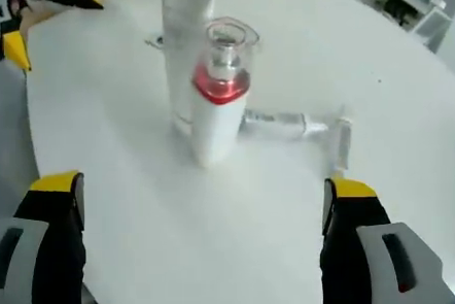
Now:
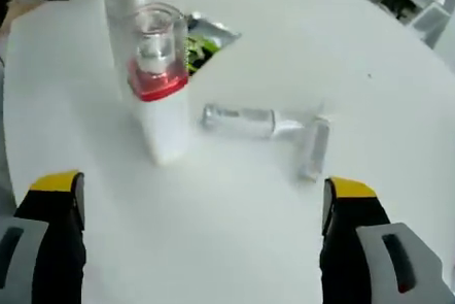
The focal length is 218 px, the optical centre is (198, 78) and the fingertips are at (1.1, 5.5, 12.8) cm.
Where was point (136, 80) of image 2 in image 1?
[206, 86]
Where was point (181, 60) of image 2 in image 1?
[244, 68]
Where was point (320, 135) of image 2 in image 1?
[344, 136]
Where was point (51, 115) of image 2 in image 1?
[84, 121]
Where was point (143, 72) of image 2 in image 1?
[213, 79]
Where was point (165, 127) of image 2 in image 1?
[220, 130]
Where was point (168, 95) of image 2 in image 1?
[233, 99]
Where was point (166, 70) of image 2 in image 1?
[234, 78]
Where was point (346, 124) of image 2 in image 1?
[362, 127]
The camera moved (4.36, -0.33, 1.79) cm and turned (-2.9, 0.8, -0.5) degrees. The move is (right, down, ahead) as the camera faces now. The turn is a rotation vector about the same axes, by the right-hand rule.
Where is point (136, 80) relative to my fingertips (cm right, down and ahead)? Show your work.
In image 1: (206, 86)
Lens distortion: small
Without the rotation = (206, 86) rotated by (2.9, -0.8, 0.5) degrees = (203, 75)
Shift in x = 203 - 136 = 67 px
Pixels from centre = 203 - 198 = 5 px
Depth = (focal length * move right - pixels from centre * move ahead) / shift = (218 * 4.36 - 5 * 1.79) / 67 = (950.48 - 8.95) / 67 = 941.53 / 67 = 14.1 cm
Right of the camera = (x - centre x) * depth / focal length = (136 - 198) * 14.1 / 218 = -4.0 cm
Down from the camera = (y - centre y) * depth / focal length = (80 - 78) * 14.1 / 218 = 0.1 cm
Offset = (right, down, depth) - fingertips = (-4.0, 0.1, 14.1) - (1.1, 5.5, 12.8) = (-5.1, -5.4, 1.3) cm
Between the fingers? no
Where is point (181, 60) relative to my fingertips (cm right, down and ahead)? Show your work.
In image 1: (244, 68)
Lens distortion: small
Without the rotation = (244, 68) rotated by (2.9, -0.8, 0.5) degrees = (241, 57)
Shift in x = 241 - 181 = 60 px
Pixels from centre = 241 - 198 = 43 px
Depth = (focal length * move right - pixels from centre * move ahead) / shift = (218 * 4.36 - 43 * 1.79) / 60 = (950.48 - 76.97) / 60 = 873.51 / 60 = 14.6 cm
Right of the camera = (x - centre x) * depth / focal length = (181 - 198) * 14.6 / 218 = -1.1 cm
Down from the camera = (y - centre y) * depth / focal length = (60 - 78) * 14.6 / 218 = -1.2 cm
Offset = (right, down, depth) - fingertips = (-1.1, -1.2, 14.6) - (1.1, 5.5, 12.8) = (-2.2, -6.7, 1.8) cm
Between the fingers? no
